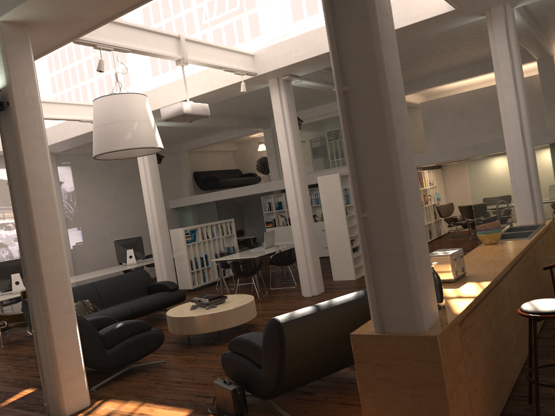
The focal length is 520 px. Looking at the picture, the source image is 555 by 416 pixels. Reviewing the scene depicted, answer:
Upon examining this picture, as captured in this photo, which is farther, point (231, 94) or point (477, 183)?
point (477, 183)

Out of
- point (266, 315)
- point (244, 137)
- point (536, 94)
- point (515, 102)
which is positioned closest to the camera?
point (515, 102)

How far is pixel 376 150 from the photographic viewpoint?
3752 millimetres

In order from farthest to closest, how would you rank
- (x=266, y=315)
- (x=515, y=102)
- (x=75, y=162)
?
(x=75, y=162), (x=266, y=315), (x=515, y=102)

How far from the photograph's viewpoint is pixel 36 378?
27.7ft

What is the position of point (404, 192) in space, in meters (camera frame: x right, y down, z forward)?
(0.91, -0.11, 3.71)

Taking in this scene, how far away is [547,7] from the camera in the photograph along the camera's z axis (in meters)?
10.6

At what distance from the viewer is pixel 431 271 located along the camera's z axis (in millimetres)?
3988

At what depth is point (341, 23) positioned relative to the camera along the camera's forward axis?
3802mm

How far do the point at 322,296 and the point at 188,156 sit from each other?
12.8m

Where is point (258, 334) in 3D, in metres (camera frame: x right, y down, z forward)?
(-0.22, 1.43, 5.79)

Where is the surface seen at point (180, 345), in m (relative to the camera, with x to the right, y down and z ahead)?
(-1.72, 2.44, 9.14)

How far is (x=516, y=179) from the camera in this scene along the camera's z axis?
29.6 ft

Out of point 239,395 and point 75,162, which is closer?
point 239,395

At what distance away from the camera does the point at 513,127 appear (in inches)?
353

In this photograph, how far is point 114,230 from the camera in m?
19.3

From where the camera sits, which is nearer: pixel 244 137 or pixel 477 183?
pixel 477 183

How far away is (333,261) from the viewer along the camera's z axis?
1322 cm

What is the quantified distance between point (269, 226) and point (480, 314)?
49.4 feet

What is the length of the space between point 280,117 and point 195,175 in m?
11.7

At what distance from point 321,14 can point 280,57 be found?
1571 mm

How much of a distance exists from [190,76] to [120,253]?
706cm

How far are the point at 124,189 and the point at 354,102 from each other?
683 inches
